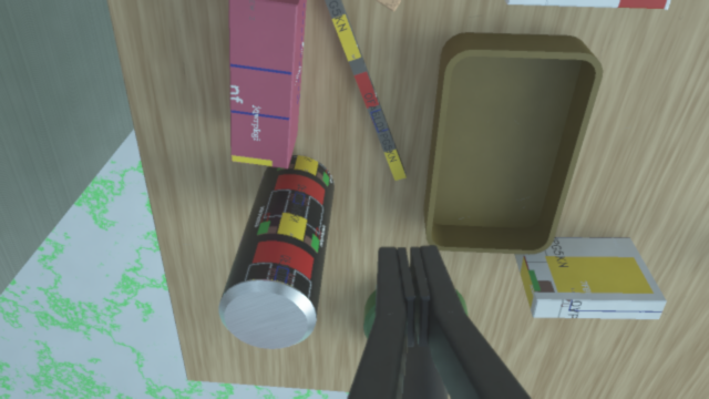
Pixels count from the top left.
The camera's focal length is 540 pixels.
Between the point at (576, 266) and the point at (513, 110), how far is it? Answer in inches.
4.9
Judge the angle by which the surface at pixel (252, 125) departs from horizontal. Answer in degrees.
0
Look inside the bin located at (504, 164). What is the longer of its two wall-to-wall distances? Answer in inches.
5.6
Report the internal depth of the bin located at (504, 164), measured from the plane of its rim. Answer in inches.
1.0
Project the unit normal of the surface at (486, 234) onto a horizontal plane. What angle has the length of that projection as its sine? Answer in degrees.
90
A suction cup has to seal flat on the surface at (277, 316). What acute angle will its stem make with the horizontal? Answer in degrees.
90
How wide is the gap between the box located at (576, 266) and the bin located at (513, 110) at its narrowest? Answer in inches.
0.3
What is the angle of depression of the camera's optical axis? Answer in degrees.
54
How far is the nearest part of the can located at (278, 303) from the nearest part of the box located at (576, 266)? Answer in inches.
5.8
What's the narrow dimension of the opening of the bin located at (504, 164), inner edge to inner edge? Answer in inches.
3.2
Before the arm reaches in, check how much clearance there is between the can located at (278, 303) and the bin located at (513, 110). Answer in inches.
2.6
